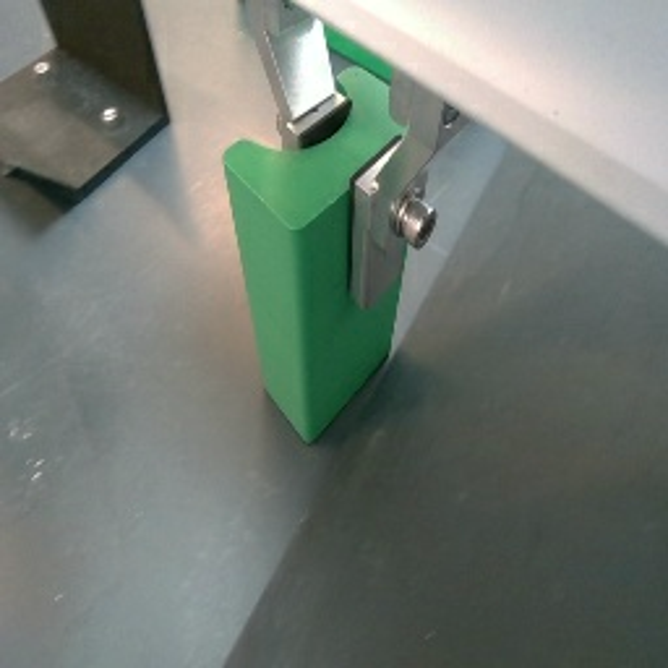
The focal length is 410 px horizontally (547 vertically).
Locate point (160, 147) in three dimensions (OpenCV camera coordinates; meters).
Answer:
(-0.114, -0.096, 0.278)

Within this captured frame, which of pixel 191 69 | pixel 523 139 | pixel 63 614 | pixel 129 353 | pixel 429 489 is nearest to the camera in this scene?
pixel 523 139

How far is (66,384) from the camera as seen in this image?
19.9cm

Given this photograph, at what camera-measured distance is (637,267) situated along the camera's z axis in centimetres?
12.8

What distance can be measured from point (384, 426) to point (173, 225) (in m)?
0.161

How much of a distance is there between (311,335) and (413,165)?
0.057 metres

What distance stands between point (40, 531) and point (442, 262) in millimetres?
221

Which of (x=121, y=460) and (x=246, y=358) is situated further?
(x=246, y=358)

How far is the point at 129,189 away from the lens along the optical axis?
10.22 inches

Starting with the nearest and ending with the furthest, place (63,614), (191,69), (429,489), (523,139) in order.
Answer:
(523,139), (429,489), (63,614), (191,69)

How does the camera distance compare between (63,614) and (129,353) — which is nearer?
(63,614)

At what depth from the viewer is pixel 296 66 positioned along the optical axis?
0.122 m

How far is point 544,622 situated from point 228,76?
0.327 m

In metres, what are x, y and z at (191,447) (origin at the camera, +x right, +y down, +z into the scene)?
(-0.062, 0.039, 0.187)

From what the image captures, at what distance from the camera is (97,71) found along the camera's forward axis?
0.301 m

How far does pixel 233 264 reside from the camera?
0.234 meters

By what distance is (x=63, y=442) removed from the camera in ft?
0.611

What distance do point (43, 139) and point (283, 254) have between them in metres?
0.243

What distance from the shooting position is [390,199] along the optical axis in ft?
0.371

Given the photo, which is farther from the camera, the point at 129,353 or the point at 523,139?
the point at 129,353

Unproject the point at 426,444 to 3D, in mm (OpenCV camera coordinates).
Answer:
(35, 29, 143)

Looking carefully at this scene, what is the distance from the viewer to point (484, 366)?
148 millimetres

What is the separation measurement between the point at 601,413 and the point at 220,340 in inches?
6.54
